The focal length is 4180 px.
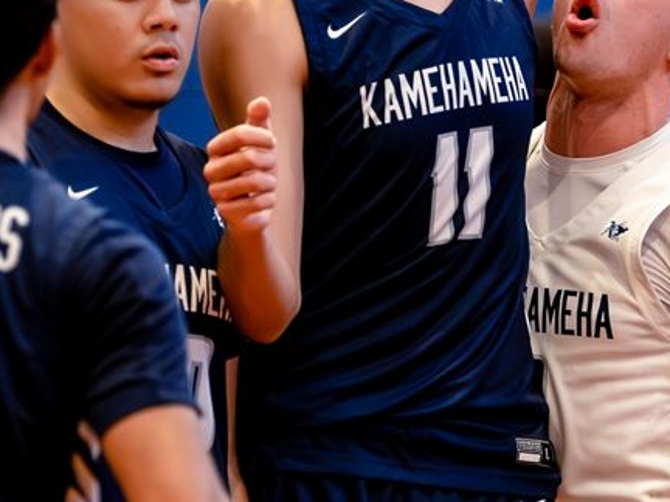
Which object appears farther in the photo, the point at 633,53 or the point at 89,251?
the point at 633,53

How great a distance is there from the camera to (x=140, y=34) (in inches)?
217

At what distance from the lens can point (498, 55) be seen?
6.09 metres

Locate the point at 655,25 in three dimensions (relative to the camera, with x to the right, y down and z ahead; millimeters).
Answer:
(484, -341, 6297)

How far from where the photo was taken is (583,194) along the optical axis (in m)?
6.25

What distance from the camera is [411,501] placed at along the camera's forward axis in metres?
5.83

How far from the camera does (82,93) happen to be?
5.55 meters

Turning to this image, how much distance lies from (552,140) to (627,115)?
188 millimetres

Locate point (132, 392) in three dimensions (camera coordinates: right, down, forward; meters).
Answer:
(-0.20, 0.14, 4.10)

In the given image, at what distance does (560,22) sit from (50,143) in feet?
3.67

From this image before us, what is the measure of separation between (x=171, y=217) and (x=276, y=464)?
0.51 m

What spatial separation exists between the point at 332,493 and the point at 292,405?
0.14 metres

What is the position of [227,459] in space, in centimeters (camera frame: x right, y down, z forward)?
(-15, 28, 568)

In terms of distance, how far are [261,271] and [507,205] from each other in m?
0.76

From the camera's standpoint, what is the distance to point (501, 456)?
5899 millimetres

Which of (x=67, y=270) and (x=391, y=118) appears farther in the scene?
(x=391, y=118)

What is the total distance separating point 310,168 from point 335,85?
136mm

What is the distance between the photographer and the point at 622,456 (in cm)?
604

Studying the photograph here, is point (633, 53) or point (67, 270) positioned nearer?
point (67, 270)

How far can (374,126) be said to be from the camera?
19.2ft

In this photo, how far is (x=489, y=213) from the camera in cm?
600
